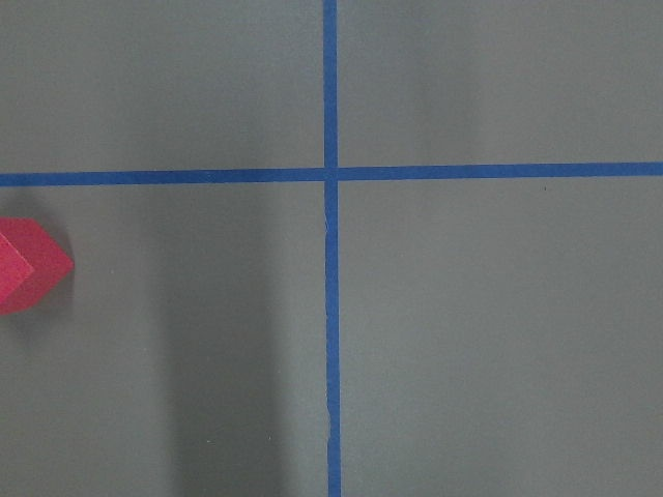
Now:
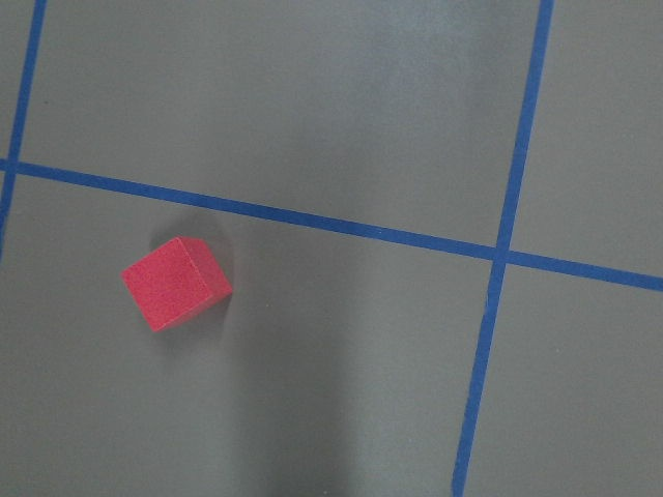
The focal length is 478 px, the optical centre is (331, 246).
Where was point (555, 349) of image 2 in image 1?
[400, 255]
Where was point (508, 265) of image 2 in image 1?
[339, 182]
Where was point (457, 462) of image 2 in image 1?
[329, 383]
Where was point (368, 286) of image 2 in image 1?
[209, 231]
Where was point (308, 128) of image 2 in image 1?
[115, 84]
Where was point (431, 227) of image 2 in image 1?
[258, 160]
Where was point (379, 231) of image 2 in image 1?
[208, 174]
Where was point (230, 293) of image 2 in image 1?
[73, 266]
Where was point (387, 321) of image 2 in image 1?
[235, 261]
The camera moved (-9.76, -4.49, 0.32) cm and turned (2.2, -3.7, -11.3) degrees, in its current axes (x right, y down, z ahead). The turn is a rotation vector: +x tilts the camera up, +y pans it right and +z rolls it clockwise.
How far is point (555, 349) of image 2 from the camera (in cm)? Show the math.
Same point in image 1: (400, 255)
Lens distortion: small
With the camera's turn undone = (400, 255) rotated by (-2.2, 3.7, 11.3) degrees = (427, 290)
Shift in x = 427 − 555 = -128 px
Pixels from centre = 427 − 331 = 96 px
Depth = (focal length × move right − pixels from centre × move ahead) ÷ shift = (478 × (-9.76) − 96 × 0.32) ÷ (-128) = (-4665.28 − 30.72) ÷ (-128) = -4696 ÷ (-128) = 36.7 cm
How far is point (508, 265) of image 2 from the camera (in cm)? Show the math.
Same point in image 1: (339, 182)
Lens distortion: small
With the camera's turn undone = (339, 182) rotated by (-2.2, 3.7, 11.3) degrees = (380, 206)
Shift in x = 380 − 508 = -128 px
Pixels from centre = 380 − 331 = 49 px
Depth = (focal length × move right − pixels from centre × move ahead) ÷ shift = (478 × (-9.76) − 49 × 0.32) ÷ (-128) = (-4665.28 − 15.68) ÷ (-128) = -4680.96 ÷ (-128) = 36.6 cm
